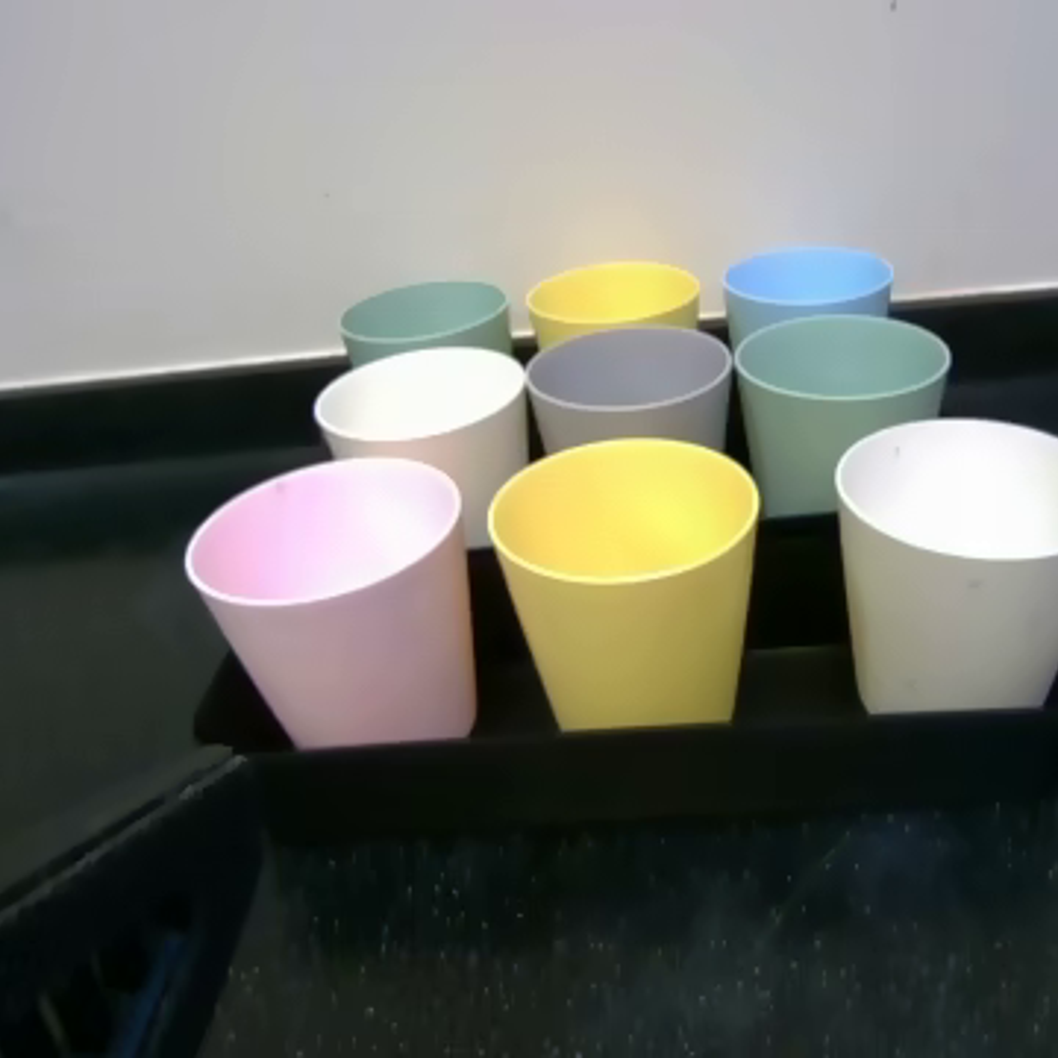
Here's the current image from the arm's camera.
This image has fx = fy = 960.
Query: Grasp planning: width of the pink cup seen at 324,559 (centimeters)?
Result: roughly 6.7 cm
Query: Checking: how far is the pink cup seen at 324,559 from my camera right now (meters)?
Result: Its depth is about 0.292 m.
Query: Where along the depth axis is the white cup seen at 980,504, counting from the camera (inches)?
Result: 11.4 in or so.
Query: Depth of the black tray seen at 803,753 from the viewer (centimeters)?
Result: It's about 27.1 cm away.
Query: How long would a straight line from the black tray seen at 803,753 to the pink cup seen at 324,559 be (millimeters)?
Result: 155 mm
